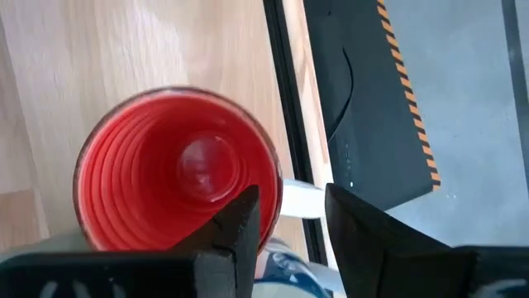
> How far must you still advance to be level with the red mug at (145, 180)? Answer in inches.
~1.7 in
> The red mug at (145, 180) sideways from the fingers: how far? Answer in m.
left 0.082 m
